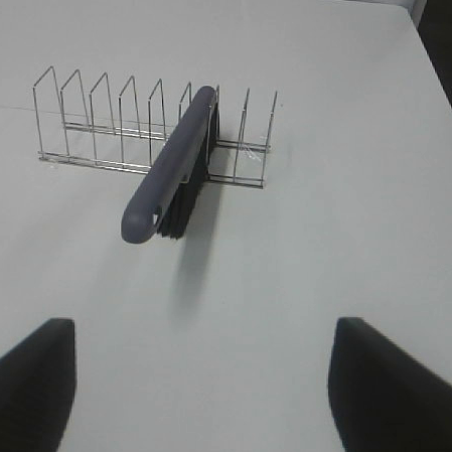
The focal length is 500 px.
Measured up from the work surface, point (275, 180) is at 0.0cm.
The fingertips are 30.5cm off the work surface.
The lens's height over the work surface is 41.1cm.
